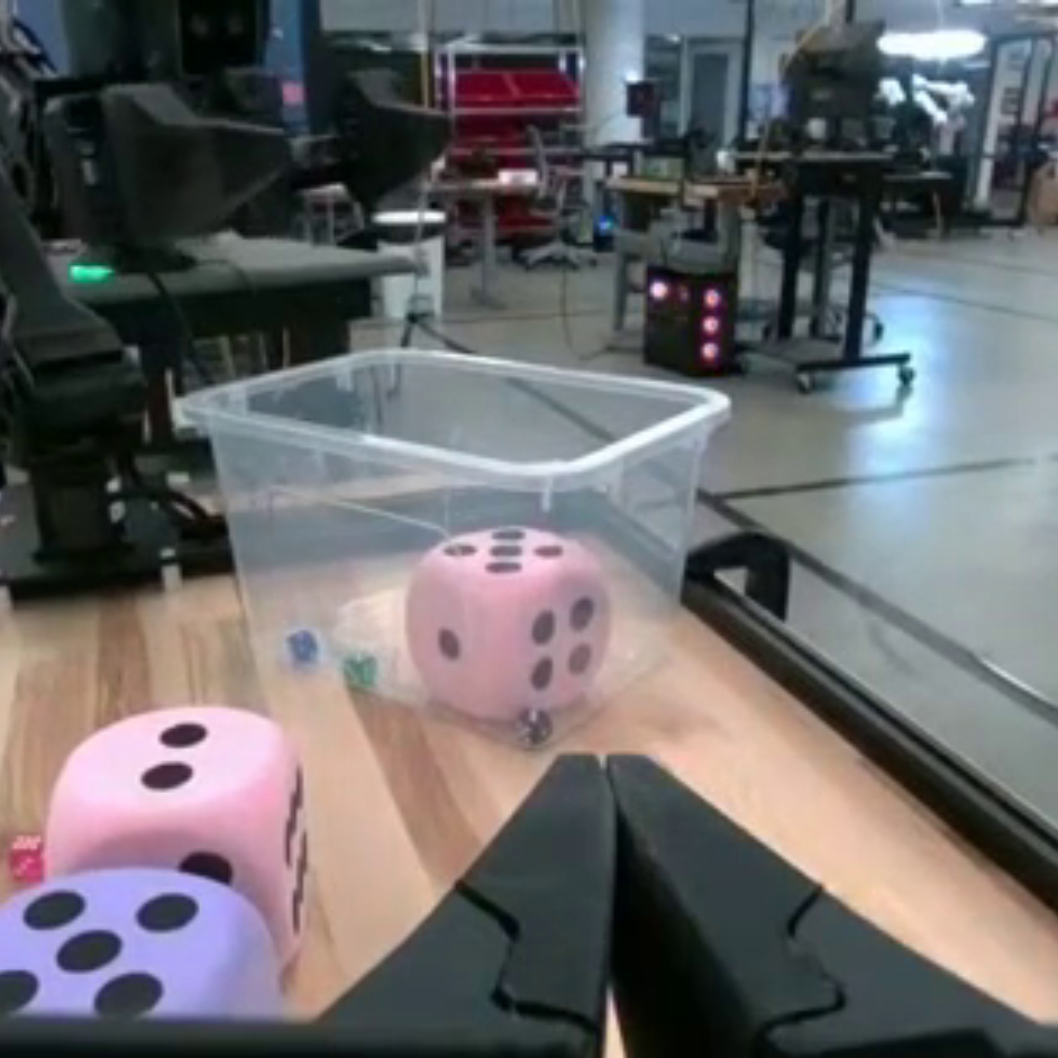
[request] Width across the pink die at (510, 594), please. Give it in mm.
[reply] 104 mm
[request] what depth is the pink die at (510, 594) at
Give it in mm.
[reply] 522 mm
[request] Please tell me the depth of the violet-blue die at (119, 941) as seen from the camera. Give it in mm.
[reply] 300 mm
